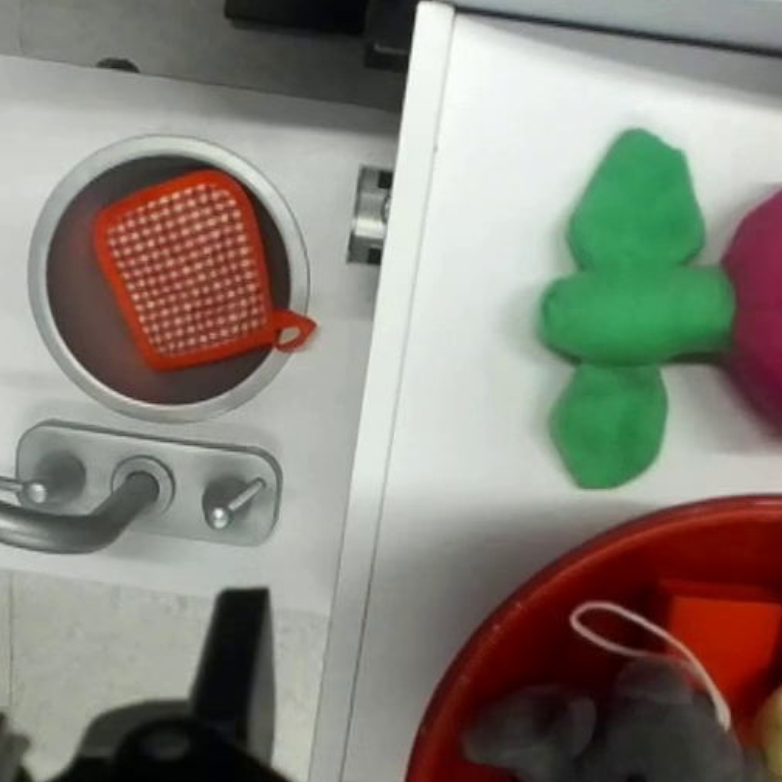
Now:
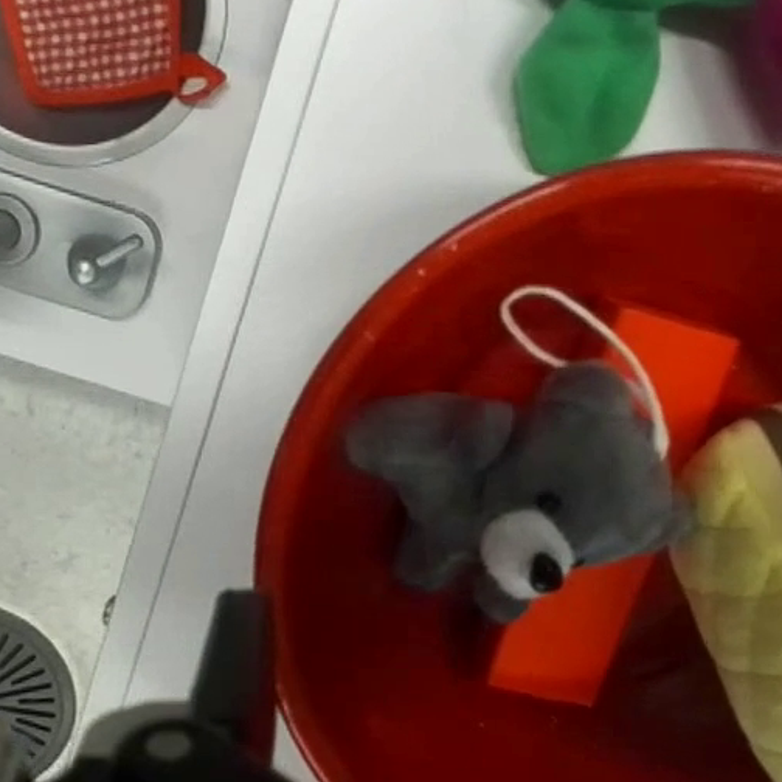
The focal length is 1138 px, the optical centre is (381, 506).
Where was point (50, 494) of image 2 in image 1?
hidden
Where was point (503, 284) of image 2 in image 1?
[569, 604]
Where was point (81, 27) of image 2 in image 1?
[185, 299]
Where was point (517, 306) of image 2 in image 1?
[583, 617]
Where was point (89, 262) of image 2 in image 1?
[222, 509]
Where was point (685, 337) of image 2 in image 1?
[733, 610]
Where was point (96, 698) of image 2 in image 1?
out of view
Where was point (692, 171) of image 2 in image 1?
[703, 516]
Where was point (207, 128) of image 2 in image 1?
[306, 366]
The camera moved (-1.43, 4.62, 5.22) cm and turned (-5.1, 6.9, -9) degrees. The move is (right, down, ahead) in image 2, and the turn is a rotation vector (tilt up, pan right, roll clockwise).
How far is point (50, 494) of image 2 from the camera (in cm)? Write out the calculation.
Match in image 1: hidden, so can't triangulate
Depth by eye ≈ 112.8 cm
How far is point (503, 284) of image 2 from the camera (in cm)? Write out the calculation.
Match in image 1: (569, 604)
Lens distortion: small
Corrected for the turn = (569, 604) rotated by (5.1, -6.9, 9) degrees = (421, 519)
Shift in y = 519 - 284 = 235 px
Pixels from centre = 519 - 506 = 13 px
Depth = (focal length * move down - pixels from centre * move ahead) / shift = (1138 * 4.62 - 13 * 5.22) / 235 = (5257.56 - 67.86) / 235 = 5189.7 / 235 = 22.1 cm
